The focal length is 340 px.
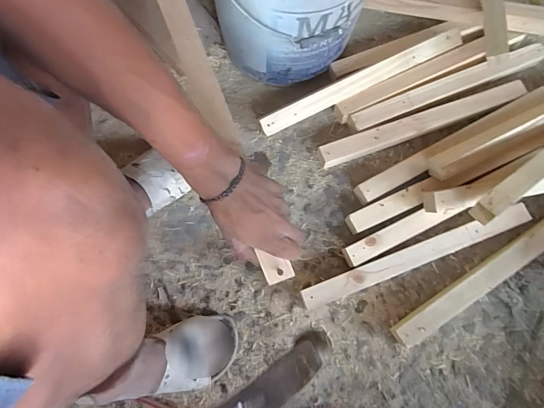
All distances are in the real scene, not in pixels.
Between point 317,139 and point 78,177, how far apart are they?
59.9 centimetres

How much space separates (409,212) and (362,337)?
0.237 metres

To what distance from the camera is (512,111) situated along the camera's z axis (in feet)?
2.200

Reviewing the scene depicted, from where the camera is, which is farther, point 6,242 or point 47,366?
point 47,366

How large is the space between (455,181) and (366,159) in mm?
165

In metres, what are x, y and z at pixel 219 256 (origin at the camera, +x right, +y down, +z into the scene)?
(-0.097, 0.096, 0.629)

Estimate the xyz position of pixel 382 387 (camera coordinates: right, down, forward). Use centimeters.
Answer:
(18.7, 30.9, 57.8)

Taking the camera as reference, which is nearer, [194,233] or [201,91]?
[201,91]

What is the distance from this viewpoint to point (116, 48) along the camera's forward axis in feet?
0.827

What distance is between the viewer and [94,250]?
0.133 meters

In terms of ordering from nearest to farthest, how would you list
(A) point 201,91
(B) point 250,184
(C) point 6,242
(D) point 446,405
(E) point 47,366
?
(C) point 6,242, (E) point 47,366, (B) point 250,184, (A) point 201,91, (D) point 446,405

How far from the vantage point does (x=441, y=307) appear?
57.6cm

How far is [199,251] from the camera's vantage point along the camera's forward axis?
631mm

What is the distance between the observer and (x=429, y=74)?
69.4 cm

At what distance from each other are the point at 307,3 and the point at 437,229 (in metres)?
0.448

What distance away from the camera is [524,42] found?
742mm

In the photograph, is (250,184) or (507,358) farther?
(507,358)

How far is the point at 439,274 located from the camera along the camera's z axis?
2.046 ft

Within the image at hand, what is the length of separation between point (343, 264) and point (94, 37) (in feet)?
1.690

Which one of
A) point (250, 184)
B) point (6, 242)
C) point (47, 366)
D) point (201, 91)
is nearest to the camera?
point (6, 242)

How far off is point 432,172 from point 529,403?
417 mm

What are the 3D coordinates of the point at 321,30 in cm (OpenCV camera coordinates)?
(8.2, -28.5, 56.5)

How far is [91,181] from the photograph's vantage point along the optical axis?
132 mm
